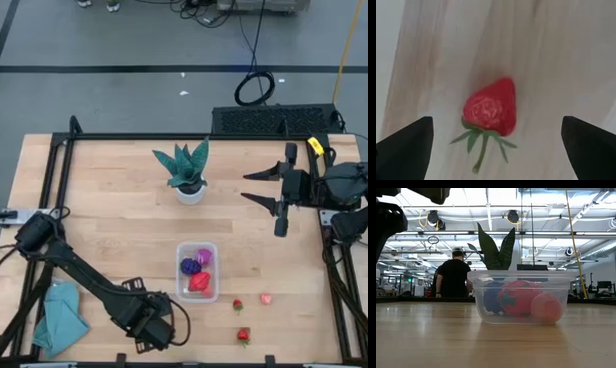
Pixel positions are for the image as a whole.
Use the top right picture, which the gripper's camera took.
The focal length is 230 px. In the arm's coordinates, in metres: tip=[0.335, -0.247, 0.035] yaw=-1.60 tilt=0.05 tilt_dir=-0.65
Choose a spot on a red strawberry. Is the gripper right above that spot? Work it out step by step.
Red strawberry: at (491, 105)
Where the gripper would land: (497, 118)
Offset right in the image ≈ -0.003 m
Offset up in the image ≈ 0.006 m
Image right, in the arm's axes = (cos(yaw), sin(yaw)) = (cos(-1.60), sin(-1.60)) = (-0.029, -1.000)
Image up, in the arm's axes = (-sin(yaw), cos(yaw)) = (1.000, -0.029)
Move = offset right * image right + offset up * image up = -0.003 * (-0.029, -1.000) + 0.006 * (1.000, -0.029) = (0.006, 0.003) m
New position = tip + move = (0.335, -0.247) + (0.006, 0.003) = (0.341, -0.244) m
Distance to move = sqrt(0.006^2 + 0.003^2) = 0.007 m
Lined up (within 0.02 m)? 0.007 < 0.02, so yes
